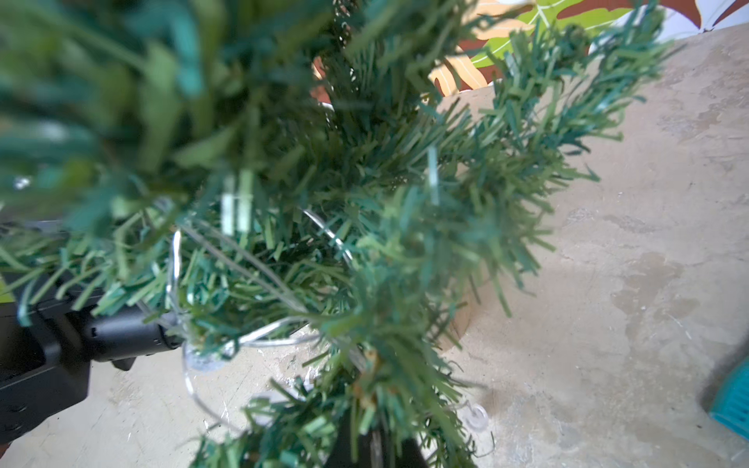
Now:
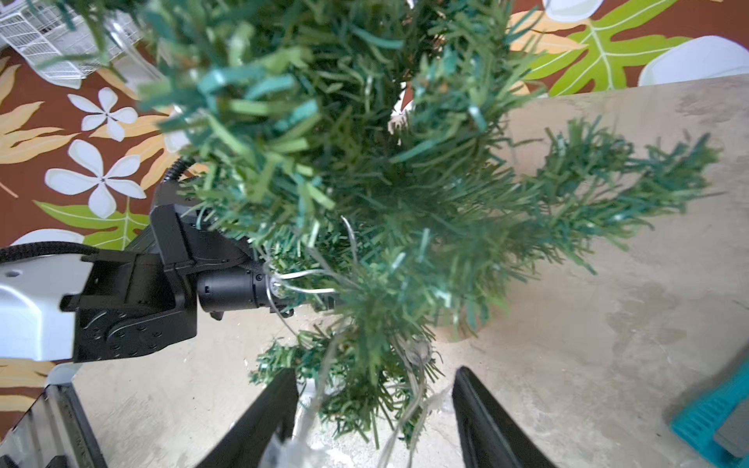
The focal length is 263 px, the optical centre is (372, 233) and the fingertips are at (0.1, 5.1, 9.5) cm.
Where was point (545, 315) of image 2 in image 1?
[545, 306]
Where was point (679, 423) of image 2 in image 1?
[720, 409]
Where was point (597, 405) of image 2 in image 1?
[624, 402]
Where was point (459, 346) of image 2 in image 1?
[459, 358]
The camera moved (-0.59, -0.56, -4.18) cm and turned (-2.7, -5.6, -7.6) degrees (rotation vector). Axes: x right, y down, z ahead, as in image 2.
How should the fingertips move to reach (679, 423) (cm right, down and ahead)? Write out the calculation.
Match in image 1: (720, 409)
Lens distortion: small
Without the rotation = (720, 409) rotated by (2.7, 5.6, 7.6) degrees = (755, 465)
Disparity in x = 755 - 679 = 76 px
Pixels from centre = 755 - 372 = 383 px
Depth = (focal length * move right - pixels from centre * move ahead) / disparity = (263 * (-0.59) - 383 * (-4.18)) / 76 = (-155.17 - (-1600.94)) / 76 = 1445.77 / 76 = 19.0 cm
Right of the camera: about 22.2 cm
Down from the camera: about 12.9 cm
From the fingertips = (right, down, depth) - fingertips = (22.2, 12.9, 19.0) - (0.1, 5.1, 9.5) = (22.1, 7.8, 9.5) cm
Between the fingers? no
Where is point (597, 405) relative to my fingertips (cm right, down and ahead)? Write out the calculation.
Match in image 1: (624, 402)
Lens distortion: small
Without the rotation = (624, 402) rotated by (2.7, 5.6, 7.6) degrees = (642, 436)
Disparity in x = 642 - 597 = 45 px
Pixels from centre = 642 - 372 = 270 px
Depth = (focal length * move right - pixels from centre * move ahead) / disparity = (263 * (-0.59) - 270 * (-4.18)) / 45 = (-155.17 - (-1128.6)) / 45 = 973.43 / 45 = 21.6 cm
Right of the camera: about 18.5 cm
Down from the camera: about 13.1 cm
From the fingertips = (right, down, depth) - fingertips = (18.5, 13.1, 21.6) - (0.1, 5.1, 9.5) = (18.4, 8.0, 12.1) cm
Between the fingers? no
